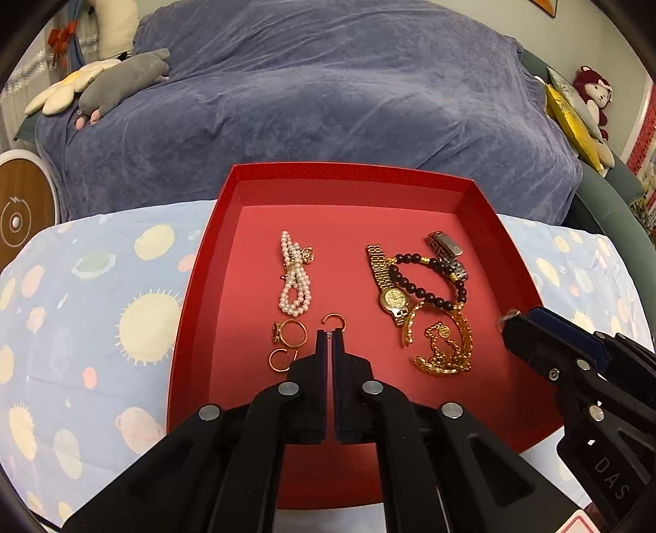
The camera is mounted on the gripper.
Question: distance camera the spot at (227, 332)
Report lengths in centimetres. No need to be exact.
Answer: around 16 cm

Question: I need to know if the spot at (440, 306) is closer than 30 cm to the camera. Yes or no?
Answer: yes

Question: Depth reading at the spot at (153, 292) in centimetres? No need to be exact.
Answer: around 18 cm

Question: Could you estimate how far the spot at (146, 397) is from the camera in centimetres? No need to be exact.
Answer: around 13 cm

Question: how far away is the spot at (526, 360) from the camera in this shot
Report lengths in centimetres. No need to be exact.
Answer: around 9 cm

Question: The spot at (417, 176) nearer to the lens than the spot at (437, 114)? Yes or no?
Answer: yes

Question: How far are the spot at (437, 114) and the spot at (227, 332) from each other in centimetres? No need to be exact.
Answer: around 74 cm

